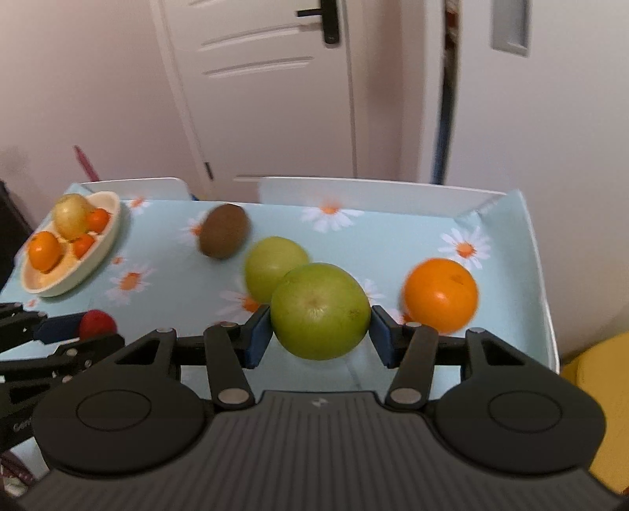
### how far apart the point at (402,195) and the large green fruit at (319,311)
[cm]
Roughly 21.1 cm.

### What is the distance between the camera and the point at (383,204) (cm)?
Its depth is about 30.4 cm.

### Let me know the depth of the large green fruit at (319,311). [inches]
4.6 in.

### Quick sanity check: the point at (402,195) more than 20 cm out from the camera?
Yes.

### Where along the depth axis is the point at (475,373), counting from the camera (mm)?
Looks like 63 mm.

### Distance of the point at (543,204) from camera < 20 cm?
No.

